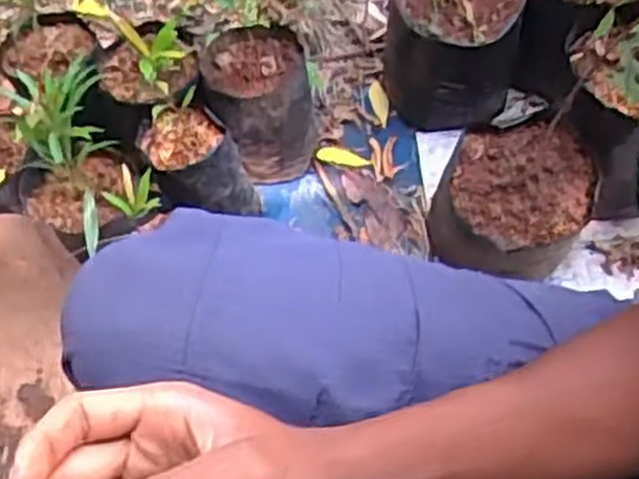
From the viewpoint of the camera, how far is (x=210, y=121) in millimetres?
842

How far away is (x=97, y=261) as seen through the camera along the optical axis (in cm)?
41.5

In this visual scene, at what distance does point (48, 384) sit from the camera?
854 millimetres

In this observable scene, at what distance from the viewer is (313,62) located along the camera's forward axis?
1.02 meters

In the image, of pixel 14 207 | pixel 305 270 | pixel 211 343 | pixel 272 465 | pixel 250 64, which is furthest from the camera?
pixel 250 64

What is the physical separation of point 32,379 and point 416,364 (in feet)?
1.90

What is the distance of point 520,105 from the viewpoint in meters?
0.99

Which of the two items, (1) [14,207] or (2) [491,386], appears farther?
(1) [14,207]

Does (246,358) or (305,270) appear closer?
(246,358)

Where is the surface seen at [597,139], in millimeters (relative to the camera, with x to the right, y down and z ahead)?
(274, -98, 819)

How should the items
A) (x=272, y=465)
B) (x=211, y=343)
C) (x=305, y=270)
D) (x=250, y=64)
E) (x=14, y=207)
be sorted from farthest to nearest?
1. (x=250, y=64)
2. (x=14, y=207)
3. (x=305, y=270)
4. (x=211, y=343)
5. (x=272, y=465)

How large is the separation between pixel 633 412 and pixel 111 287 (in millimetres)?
259

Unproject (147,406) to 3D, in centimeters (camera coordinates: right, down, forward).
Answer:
(-7.0, 6.8, 33.7)

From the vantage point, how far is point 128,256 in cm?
40.8

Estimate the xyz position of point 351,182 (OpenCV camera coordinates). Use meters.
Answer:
(0.037, -0.065, 0.954)

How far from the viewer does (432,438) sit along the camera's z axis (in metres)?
0.37

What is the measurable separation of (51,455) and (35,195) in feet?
1.81

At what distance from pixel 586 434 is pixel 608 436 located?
1.0 cm

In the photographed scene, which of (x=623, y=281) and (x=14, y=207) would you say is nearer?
(x=14, y=207)

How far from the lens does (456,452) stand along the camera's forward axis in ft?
1.23

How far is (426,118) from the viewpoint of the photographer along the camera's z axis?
3.118 feet

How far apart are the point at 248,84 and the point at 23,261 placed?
0.30m

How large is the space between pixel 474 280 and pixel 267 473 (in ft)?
0.66
